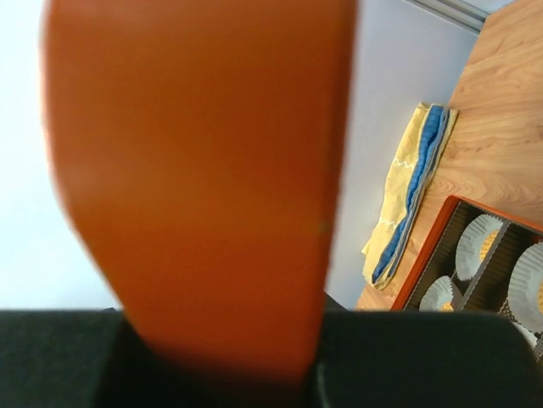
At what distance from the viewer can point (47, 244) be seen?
2.526 ft

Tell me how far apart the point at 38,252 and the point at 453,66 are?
3.119 feet

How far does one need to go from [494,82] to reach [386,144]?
237 mm

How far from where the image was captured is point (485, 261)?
386 millimetres

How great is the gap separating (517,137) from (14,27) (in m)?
0.875

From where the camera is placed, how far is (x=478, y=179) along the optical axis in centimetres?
51.9

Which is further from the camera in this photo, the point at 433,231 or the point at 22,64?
the point at 22,64

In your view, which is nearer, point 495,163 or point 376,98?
point 495,163

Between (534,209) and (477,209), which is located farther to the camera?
(477,209)

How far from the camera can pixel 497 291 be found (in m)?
0.382

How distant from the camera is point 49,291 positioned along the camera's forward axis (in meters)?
0.790

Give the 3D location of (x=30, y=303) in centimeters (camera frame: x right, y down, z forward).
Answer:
(-52.4, 21.7, 79.6)

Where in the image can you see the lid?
(202, 170)

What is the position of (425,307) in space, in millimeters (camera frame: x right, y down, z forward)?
(208, 139, 488)

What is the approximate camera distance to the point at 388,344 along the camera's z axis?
3.2 centimetres

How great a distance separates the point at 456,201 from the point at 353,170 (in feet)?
1.076

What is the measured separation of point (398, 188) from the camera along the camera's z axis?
2.389 ft

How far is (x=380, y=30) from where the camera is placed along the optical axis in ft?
2.392
